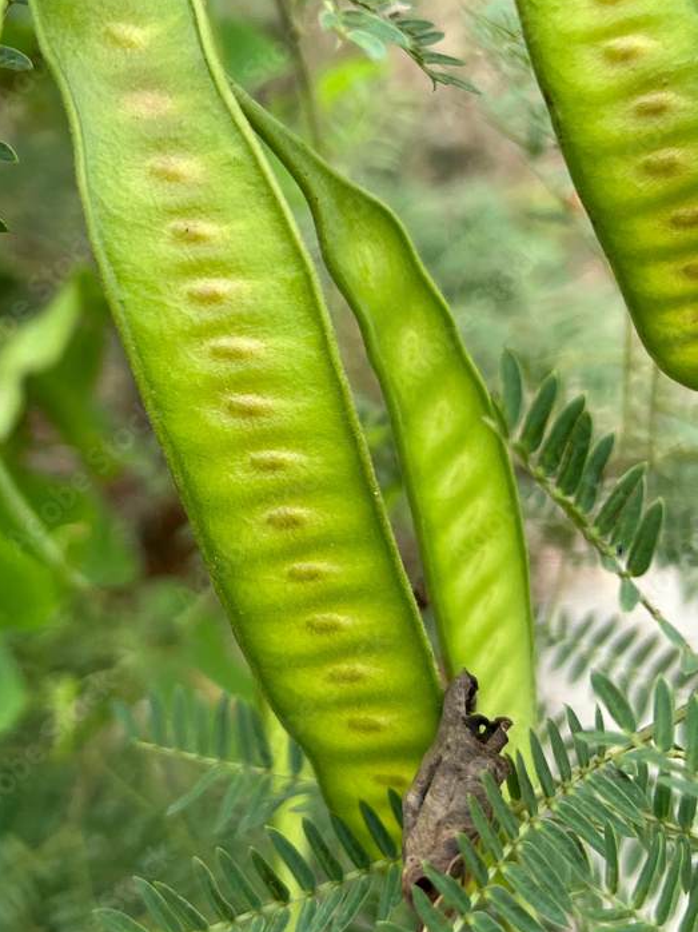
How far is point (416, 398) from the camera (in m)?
0.286
